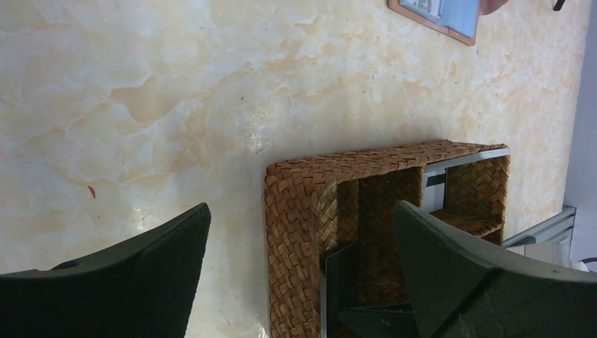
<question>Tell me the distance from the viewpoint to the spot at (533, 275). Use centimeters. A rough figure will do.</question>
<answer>6 centimeters</answer>
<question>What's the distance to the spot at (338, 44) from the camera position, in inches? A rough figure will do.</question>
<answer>11 inches</answer>
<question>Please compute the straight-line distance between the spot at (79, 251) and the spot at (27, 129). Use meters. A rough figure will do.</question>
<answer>0.08 meters</answer>
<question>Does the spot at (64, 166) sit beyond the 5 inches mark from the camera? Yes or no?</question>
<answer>yes</answer>
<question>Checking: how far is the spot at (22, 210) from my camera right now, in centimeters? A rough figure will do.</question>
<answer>18 centimeters</answer>
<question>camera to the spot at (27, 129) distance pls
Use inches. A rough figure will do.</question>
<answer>7 inches</answer>
